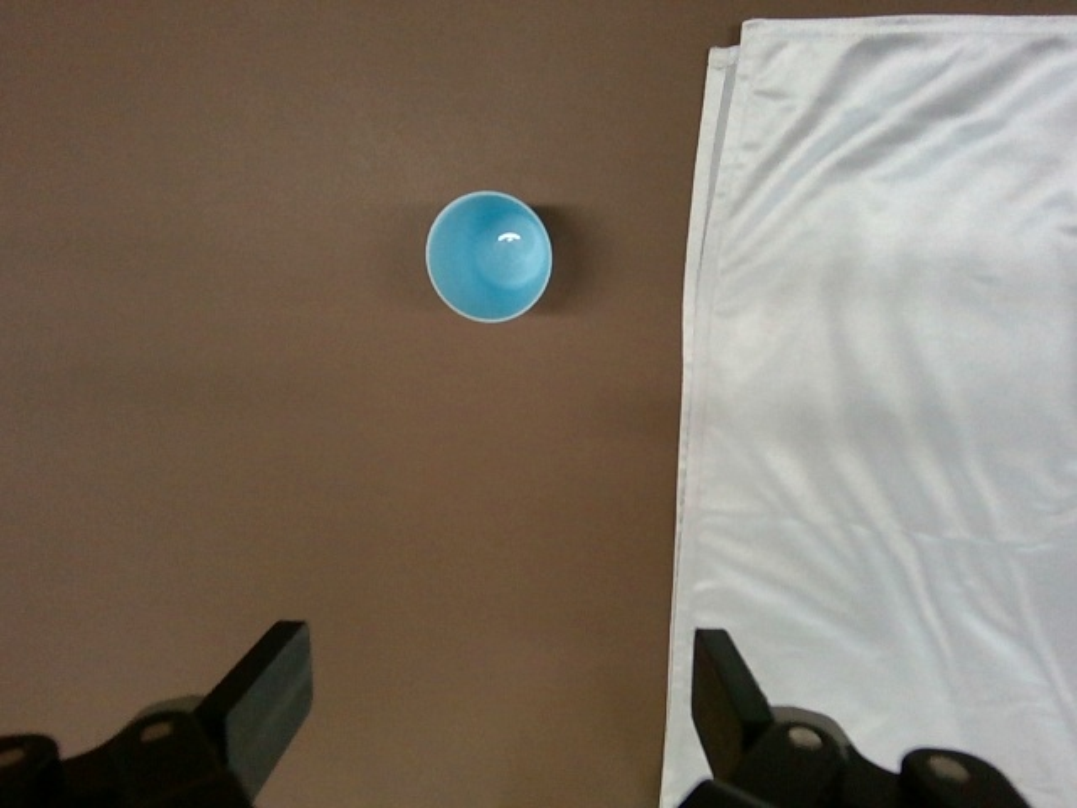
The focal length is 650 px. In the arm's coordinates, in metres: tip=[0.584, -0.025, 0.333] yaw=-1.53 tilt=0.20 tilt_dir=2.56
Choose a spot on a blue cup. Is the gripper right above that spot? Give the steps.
Blue cup: pixel (488, 243)
Going straight down, the gripper lands at: (583, 380)
Gap right in the picture ≈ -0.066 m
Gap up in the picture ≈ 0.101 m
Picture right, in the arm's axes = (cos(yaw), sin(yaw)) = (cos(-1.53), sin(-1.53)) = (0.041, -0.999)
Picture up, in the arm's axes = (-sin(yaw), cos(yaw)) = (0.999, 0.041)
Move = gap right × picture right + gap up × picture up = -0.066 × (0.041, -0.999) + 0.101 × (0.999, 0.041) = (0.098, 0.070) m
Target = tip + move = (0.584, -0.025) + (0.098, 0.070) = (0.682, 0.045) m
Length of the move = √(0.098² + 0.070²) = 0.120 m
Lined up (within 0.02 m)? 0.120 ≥ 0.02, so no
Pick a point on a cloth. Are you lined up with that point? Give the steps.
Cloth: pixel (877, 509)
Going straight down, the gripper lands at: (583, 380)
Gap right in the picture ≈ 0.221 m
Gap up in the picture ≈ -0.098 m
Picture right, in the arm's axes = (cos(yaw), sin(yaw)) = (cos(-1.53), sin(-1.53)) = (0.041, -0.999)
Picture up, in the arm's axes = (-sin(yaw), cos(yaw)) = (0.999, 0.041)
Move = gap right × picture right + gap up × picture up = 0.221 × (0.041, -0.999) + (-0.098) × (0.999, 0.041) = (-0.089, -0.225) m
Target = tip + move = (0.584, -0.025) + (-0.089, -0.225) = (0.495, -0.250) m
Length of the move = √((-0.089)² + (-0.225)²) = 0.242 m
Lined up (within 0.02 m)? 0.242 ≥ 0.02, so no
